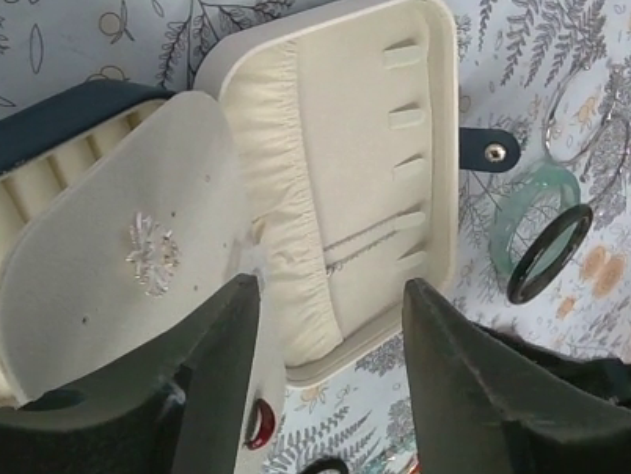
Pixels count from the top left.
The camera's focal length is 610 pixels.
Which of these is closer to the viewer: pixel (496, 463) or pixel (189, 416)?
pixel (496, 463)
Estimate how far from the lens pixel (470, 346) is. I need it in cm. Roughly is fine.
10 centimetres
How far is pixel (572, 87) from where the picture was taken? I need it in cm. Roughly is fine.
34 centimetres
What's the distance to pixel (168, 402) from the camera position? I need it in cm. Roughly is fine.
8 centimetres
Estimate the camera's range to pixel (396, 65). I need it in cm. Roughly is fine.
24 centimetres
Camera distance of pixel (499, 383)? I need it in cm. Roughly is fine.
8 centimetres
